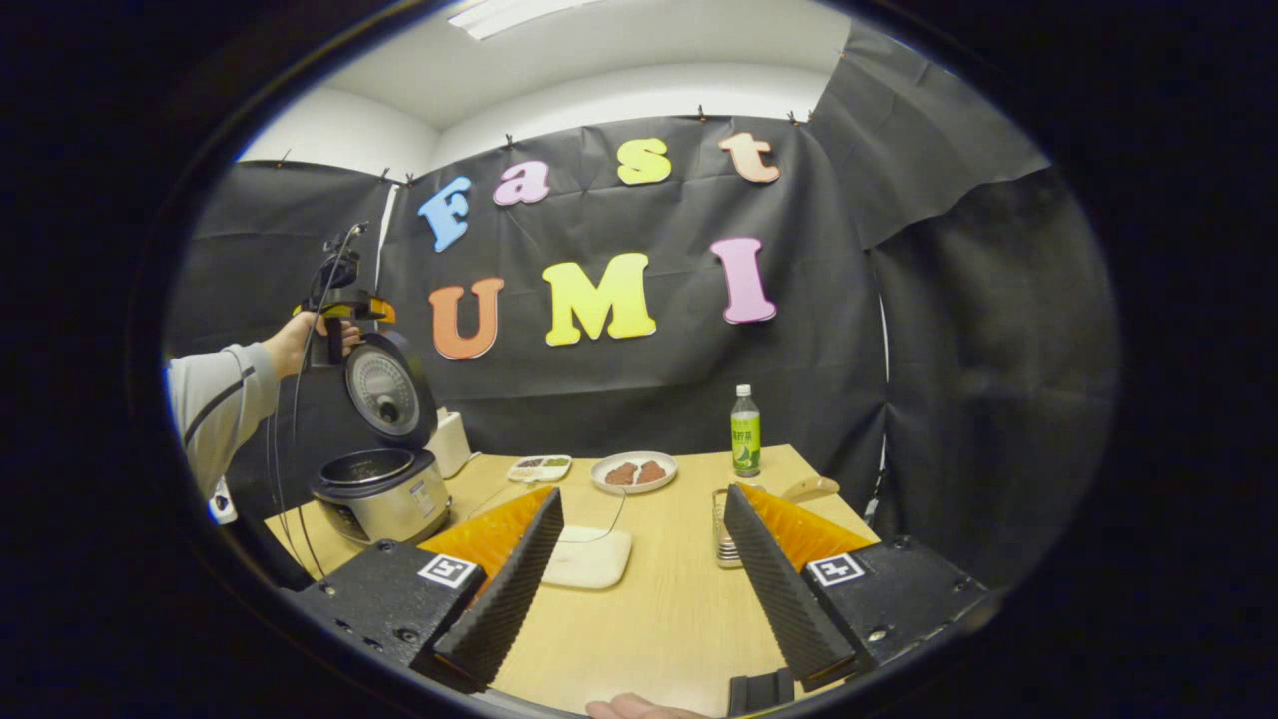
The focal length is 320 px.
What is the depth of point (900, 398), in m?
0.74
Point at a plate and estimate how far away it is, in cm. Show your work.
Position in the image: (636, 457)
Edge pixels: (591, 475), (676, 470)
Size in pixels = sqrt((676 - 591)^2 + (475 - 470)^2) = 85 px
True size ≈ 19.5 cm
Distance from the camera = focal length * true size / size in pixels = 320 * 19.5 / 85 = 73.4 cm
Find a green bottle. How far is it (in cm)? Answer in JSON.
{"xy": [743, 417], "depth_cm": 62.0}
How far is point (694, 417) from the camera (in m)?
0.94
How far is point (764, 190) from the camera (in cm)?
89.6
